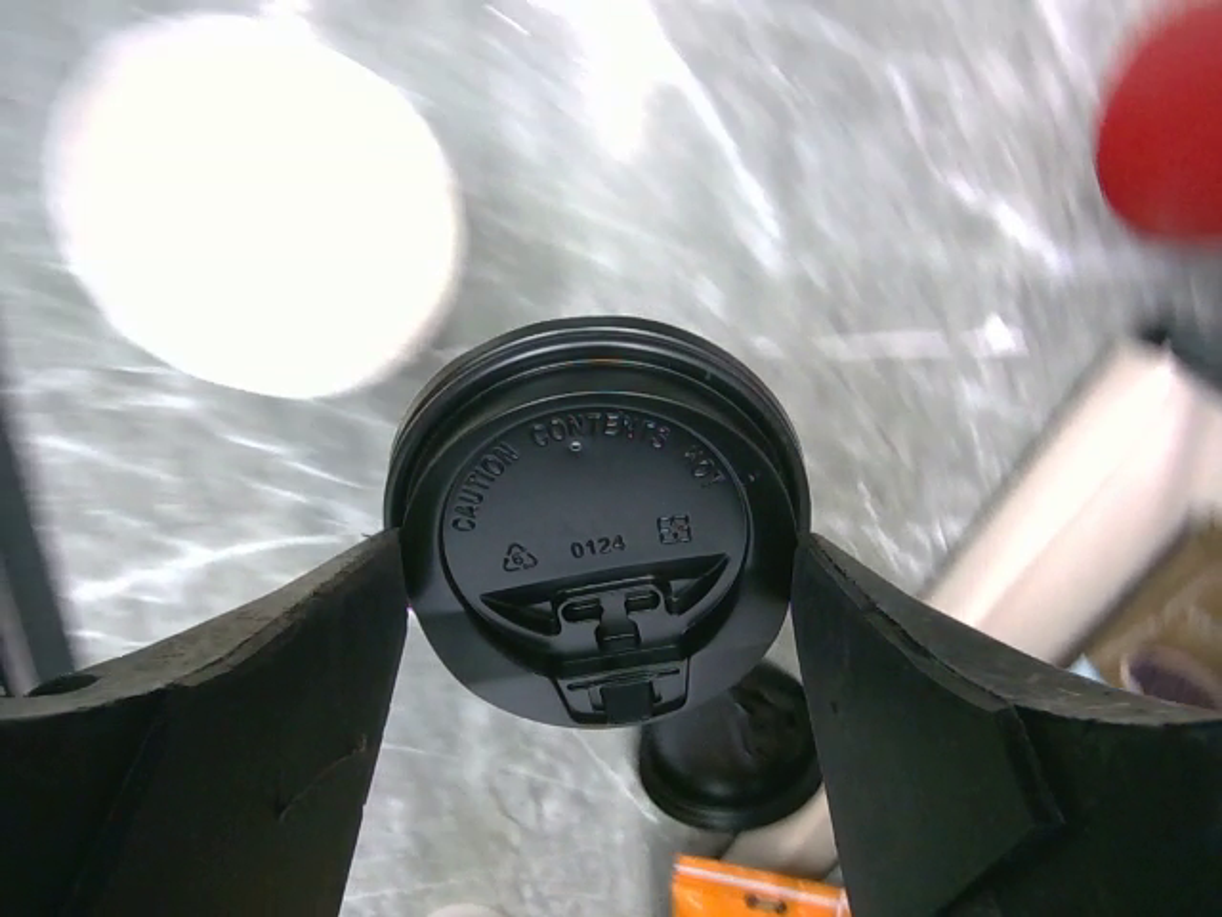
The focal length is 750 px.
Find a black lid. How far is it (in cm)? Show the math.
Pixel: (600, 505)
Endpoints: (408, 578), (801, 459)
Span in the image = √((801 - 408)² + (578 - 459)²) = 411 px
Actual span ≈ 7.9 cm
Depth = focal length × actual span / span in the image = 750 × 7.9 / 411 = 14.4 cm
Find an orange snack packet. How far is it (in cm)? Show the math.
Pixel: (707, 887)
Endpoints: (673, 886), (833, 886)
Span in the image = 833 - 673 = 160 px
Actual span ≈ 7.5 cm
Depth = focal length × actual span / span in the image = 750 × 7.5 / 160 = 35.2 cm
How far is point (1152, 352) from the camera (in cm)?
32.4
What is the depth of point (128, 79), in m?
0.27
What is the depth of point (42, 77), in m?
0.27
